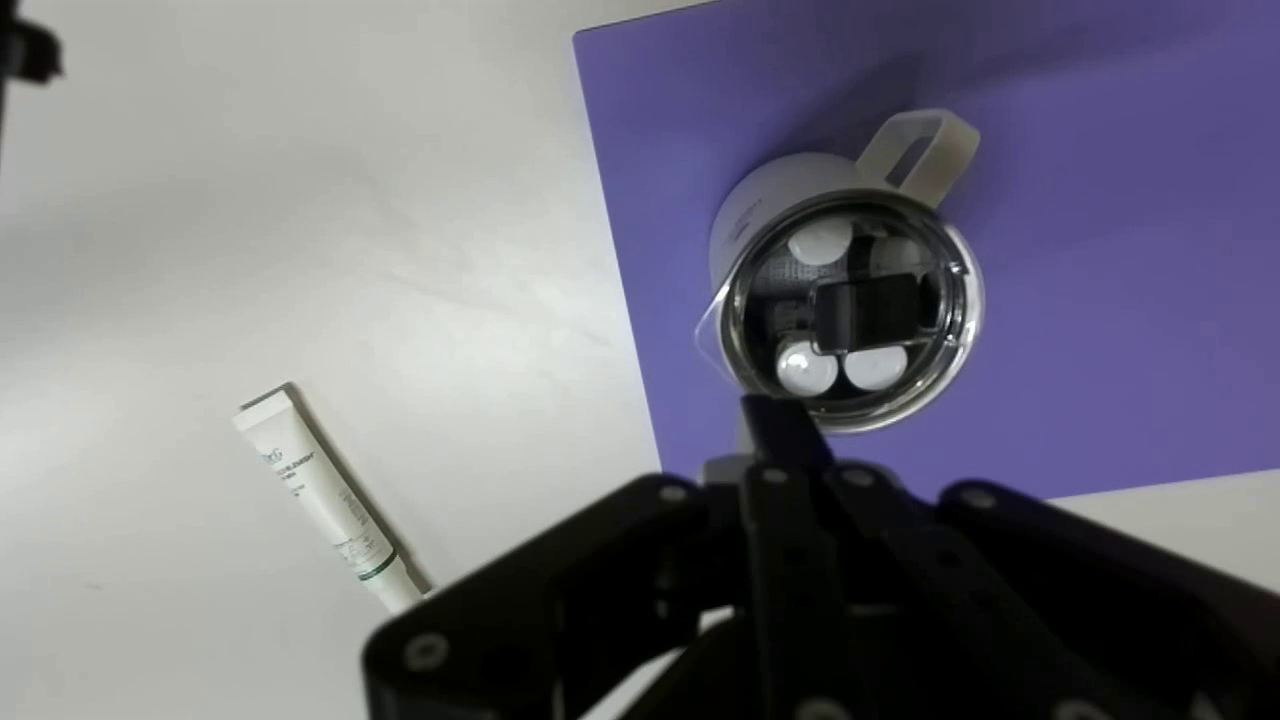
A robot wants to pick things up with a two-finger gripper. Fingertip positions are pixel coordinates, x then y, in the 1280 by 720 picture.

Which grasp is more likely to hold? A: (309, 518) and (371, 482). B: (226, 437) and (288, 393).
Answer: A

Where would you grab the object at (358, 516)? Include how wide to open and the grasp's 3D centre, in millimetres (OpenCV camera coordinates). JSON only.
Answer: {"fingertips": [[302, 525], [381, 479]], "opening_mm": 57, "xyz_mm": [-161, 74, 390]}

